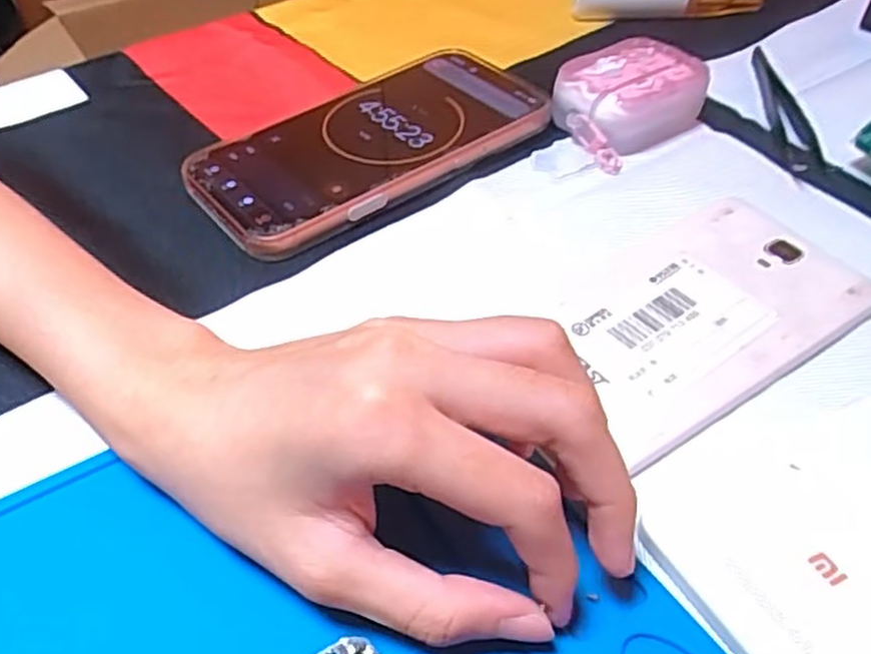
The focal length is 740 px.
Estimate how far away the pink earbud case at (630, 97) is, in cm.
34.9
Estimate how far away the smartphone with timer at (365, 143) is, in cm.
35.0
